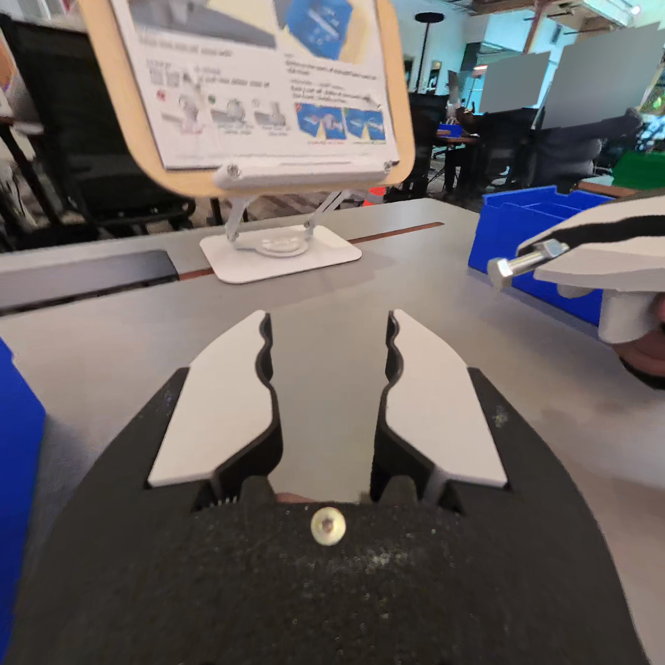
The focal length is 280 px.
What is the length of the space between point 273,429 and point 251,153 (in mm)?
302

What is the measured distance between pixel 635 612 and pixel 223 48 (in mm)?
494

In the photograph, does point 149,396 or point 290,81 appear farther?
point 290,81

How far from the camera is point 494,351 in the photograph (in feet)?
0.950

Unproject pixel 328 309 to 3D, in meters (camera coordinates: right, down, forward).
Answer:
(-0.005, -0.028, 0.329)

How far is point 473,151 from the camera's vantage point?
124.32 inches

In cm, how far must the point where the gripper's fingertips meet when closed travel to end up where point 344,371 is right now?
12.0

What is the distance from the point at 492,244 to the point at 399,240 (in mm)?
164

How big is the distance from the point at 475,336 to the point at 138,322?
358mm

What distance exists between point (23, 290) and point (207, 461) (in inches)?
16.48

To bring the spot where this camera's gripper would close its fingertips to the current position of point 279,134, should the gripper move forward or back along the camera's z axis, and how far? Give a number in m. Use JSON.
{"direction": "forward", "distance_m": 0.150}

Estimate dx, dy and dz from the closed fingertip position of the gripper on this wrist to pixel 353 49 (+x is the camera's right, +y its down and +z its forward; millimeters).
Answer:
(26, -322, 184)

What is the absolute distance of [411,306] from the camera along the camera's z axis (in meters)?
0.347

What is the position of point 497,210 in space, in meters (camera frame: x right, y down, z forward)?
(0.222, -0.164, 0.375)

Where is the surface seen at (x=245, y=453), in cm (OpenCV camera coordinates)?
(-2.0, 2.8, 6.5)

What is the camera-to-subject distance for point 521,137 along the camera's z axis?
117.91 inches

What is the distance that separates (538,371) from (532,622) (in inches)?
11.32

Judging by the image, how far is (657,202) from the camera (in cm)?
15.5

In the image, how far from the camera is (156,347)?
0.261 meters

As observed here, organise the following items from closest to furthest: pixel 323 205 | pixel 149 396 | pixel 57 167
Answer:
1. pixel 149 396
2. pixel 323 205
3. pixel 57 167

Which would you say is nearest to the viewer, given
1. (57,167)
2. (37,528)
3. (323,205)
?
(37,528)

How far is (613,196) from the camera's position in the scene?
4.340 feet

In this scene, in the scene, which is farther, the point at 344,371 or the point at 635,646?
the point at 344,371

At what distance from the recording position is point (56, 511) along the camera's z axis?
15.6 cm

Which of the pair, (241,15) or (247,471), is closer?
(247,471)

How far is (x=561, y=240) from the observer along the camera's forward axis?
15.7 centimetres

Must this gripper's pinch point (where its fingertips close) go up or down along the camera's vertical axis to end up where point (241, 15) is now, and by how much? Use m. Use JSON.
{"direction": "up", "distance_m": 0.293}
